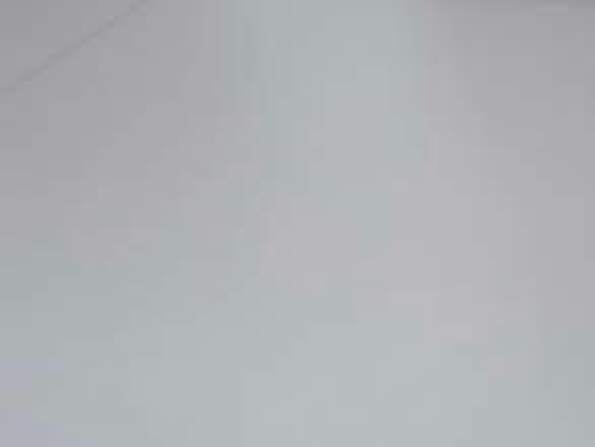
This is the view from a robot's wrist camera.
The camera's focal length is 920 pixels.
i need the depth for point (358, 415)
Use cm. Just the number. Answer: 27.3
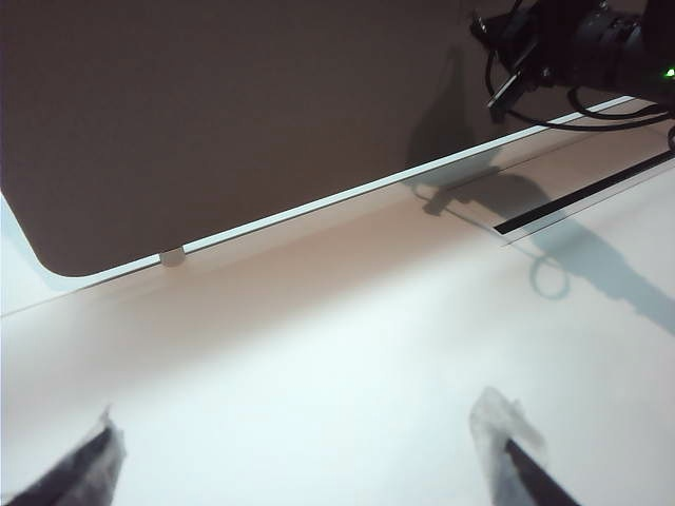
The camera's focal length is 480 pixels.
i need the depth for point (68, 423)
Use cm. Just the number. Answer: 35.0
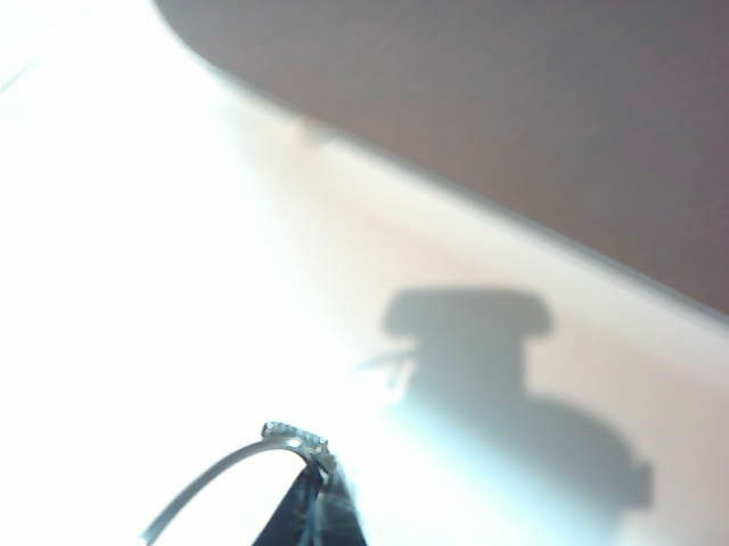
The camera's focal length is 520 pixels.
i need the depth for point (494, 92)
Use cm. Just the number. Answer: 20.5
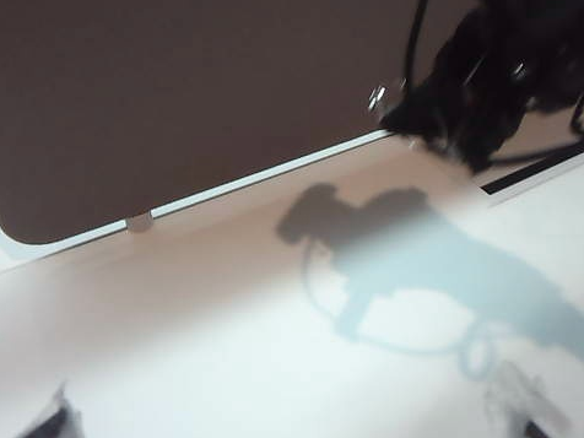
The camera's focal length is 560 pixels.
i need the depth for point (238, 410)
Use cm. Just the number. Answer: 40.0
